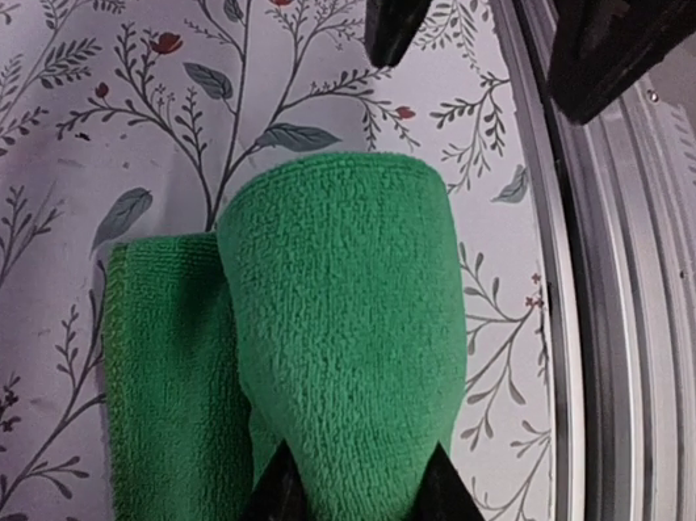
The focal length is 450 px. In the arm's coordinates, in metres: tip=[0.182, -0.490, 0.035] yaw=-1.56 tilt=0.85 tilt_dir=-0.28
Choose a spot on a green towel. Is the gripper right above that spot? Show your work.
Green towel: pixel (338, 243)
Going straight down, the gripper lands at: (359, 457)
Offset right in the picture: about -0.012 m
Offset up in the picture: about 0.042 m
Picture right, in the arm's axes = (cos(yaw), sin(yaw)) = (cos(-1.56), sin(-1.56)) = (0.011, -1.000)
Picture up, in the arm's axes = (-sin(yaw), cos(yaw)) = (1.000, 0.011)
Move = offset right * picture right + offset up * picture up = -0.012 * (0.011, -1.000) + 0.042 * (1.000, 0.011) = (0.042, 0.012) m
Goal = tip + move = (0.182, -0.490) + (0.042, 0.012) = (0.224, -0.478) m
Length of the move = sqrt(0.042^2 + 0.012^2) = 0.044 m
Lined up (within 0.02 m)? 0.044 >= 0.02, so no
